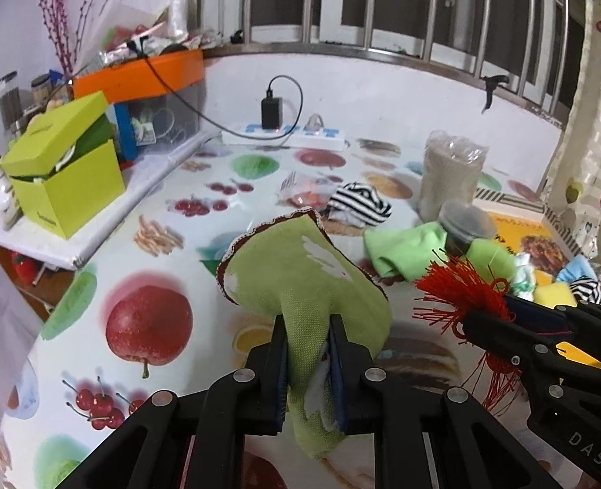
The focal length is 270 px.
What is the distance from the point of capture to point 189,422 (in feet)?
0.200

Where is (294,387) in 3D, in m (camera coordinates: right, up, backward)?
(-0.003, -0.058, -0.099)

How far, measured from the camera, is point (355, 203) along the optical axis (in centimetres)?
30.5

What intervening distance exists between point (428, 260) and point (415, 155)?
0.384 meters

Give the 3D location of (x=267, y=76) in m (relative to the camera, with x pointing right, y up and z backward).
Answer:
(-0.078, 0.391, -0.536)

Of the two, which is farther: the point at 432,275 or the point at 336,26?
the point at 336,26

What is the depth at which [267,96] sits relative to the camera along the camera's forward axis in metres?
0.492

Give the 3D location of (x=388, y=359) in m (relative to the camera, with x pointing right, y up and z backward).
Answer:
(0.069, -0.090, -0.189)

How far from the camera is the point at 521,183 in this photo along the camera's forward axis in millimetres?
482

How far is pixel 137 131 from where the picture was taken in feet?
1.535

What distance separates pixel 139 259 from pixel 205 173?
0.205m

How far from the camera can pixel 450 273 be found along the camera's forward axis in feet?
0.420

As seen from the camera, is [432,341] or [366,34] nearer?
[432,341]

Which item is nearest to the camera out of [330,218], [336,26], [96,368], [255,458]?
[255,458]

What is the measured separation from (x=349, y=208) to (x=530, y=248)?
289mm

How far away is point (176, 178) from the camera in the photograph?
39.0 centimetres

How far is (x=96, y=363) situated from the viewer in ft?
0.520

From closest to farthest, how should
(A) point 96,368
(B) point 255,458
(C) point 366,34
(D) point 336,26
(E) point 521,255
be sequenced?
(B) point 255,458 < (A) point 96,368 < (E) point 521,255 < (C) point 366,34 < (D) point 336,26

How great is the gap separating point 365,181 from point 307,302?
13.44 inches

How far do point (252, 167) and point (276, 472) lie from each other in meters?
0.412

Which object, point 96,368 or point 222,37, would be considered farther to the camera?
point 222,37

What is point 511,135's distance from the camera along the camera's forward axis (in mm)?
503

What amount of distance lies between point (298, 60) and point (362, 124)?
0.698 ft
